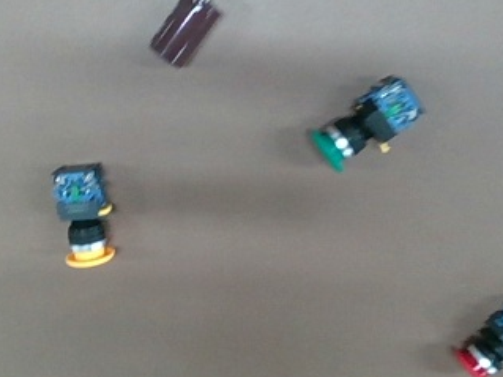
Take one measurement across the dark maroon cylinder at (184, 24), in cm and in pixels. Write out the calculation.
Real size ≈ 3.0 cm
Edges: (169, 14), (204, 39)
Size in the image = √((204 - 169)² + (39 - 14)²) = 43 px
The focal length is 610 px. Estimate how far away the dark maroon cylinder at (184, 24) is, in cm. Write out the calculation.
Depth = focal length · real size / size in the image = 610 · 3.0 / 43 = 42.6 cm
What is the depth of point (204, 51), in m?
0.465
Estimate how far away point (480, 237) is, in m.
0.498
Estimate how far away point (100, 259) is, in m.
0.482
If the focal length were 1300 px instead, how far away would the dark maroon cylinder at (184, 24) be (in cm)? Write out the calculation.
Depth = focal length · real size / size in the image = 1300 · 3.0 / 43 = 90.7 cm
